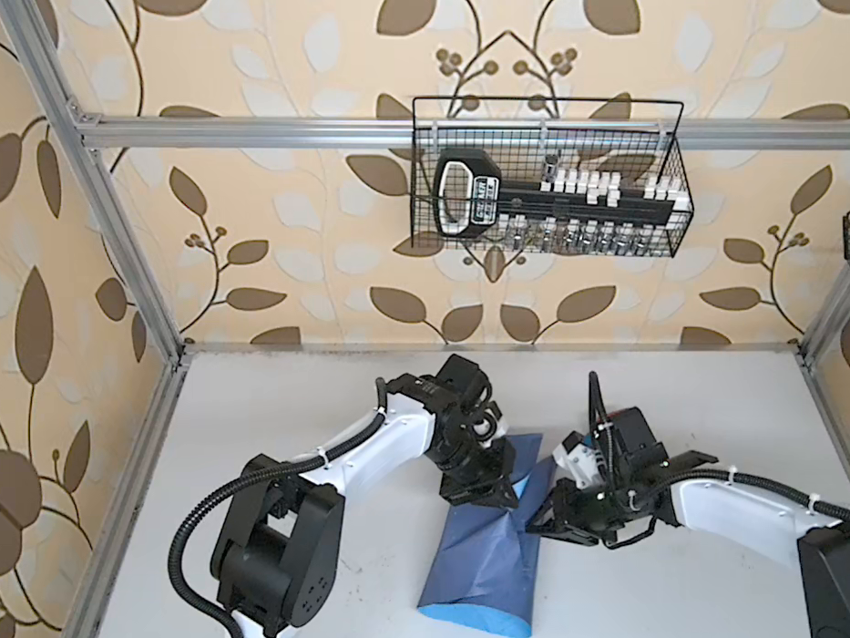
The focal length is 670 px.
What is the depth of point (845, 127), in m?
0.933
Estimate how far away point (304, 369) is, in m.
1.250
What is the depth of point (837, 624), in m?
0.499
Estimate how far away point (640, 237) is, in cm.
88.7
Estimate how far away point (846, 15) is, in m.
0.832
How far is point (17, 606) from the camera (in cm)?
84.3
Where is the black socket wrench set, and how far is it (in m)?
(569, 210), 0.847 m
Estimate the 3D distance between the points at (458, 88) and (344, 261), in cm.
33.6
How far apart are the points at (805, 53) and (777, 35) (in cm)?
4.8
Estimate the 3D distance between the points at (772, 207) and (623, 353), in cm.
33.2
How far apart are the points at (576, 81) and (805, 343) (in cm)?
67.4
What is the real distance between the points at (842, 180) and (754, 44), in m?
0.273
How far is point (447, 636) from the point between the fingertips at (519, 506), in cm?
19.6
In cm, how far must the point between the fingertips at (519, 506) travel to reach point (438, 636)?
20.3
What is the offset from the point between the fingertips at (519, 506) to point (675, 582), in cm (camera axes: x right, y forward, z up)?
21.1, -0.4, -10.4
